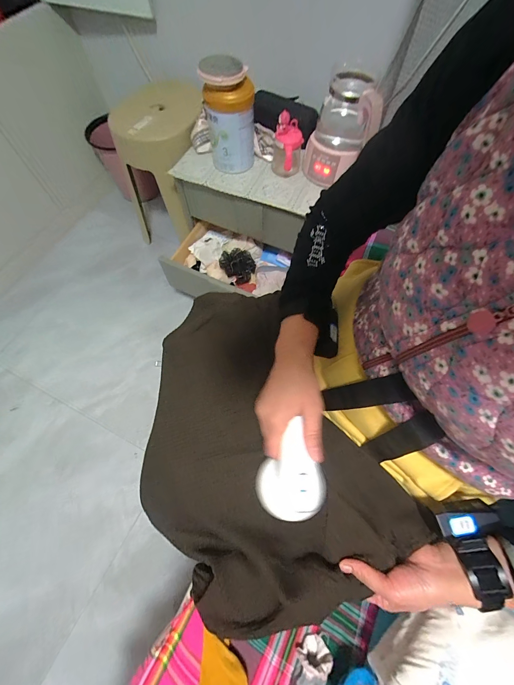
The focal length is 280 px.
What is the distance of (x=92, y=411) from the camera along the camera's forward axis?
1.059 metres

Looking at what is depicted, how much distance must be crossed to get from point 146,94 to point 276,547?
114.0 centimetres

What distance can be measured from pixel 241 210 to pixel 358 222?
60.3 cm

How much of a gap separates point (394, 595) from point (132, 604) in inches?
32.72

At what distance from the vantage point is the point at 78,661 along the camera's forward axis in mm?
761

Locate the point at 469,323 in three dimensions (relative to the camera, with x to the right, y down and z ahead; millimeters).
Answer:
(154, -14, 204)

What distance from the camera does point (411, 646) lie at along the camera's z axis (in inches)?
12.28

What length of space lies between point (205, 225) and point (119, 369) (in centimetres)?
65.5

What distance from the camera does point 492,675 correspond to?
28.1cm

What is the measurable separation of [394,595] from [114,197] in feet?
5.868

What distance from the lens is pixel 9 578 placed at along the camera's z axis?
84.6cm

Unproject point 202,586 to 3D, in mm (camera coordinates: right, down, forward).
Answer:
(-71, 322, 372)

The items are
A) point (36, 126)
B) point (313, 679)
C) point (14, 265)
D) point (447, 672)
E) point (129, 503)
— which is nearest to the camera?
point (447, 672)

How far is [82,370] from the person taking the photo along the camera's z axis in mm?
1101

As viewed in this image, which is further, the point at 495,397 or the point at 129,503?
the point at 129,503

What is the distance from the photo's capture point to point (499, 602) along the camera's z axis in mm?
287

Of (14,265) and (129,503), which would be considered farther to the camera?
(14,265)

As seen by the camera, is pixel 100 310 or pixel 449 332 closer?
pixel 449 332

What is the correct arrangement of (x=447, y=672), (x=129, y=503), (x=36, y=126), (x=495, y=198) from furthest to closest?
(x=36, y=126) → (x=129, y=503) → (x=447, y=672) → (x=495, y=198)

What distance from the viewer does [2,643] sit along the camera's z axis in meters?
0.791

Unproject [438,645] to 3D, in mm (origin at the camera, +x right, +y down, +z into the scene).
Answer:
(192, 321, 299)

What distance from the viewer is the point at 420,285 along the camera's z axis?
0.228 metres

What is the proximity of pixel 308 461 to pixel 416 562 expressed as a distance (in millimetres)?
174
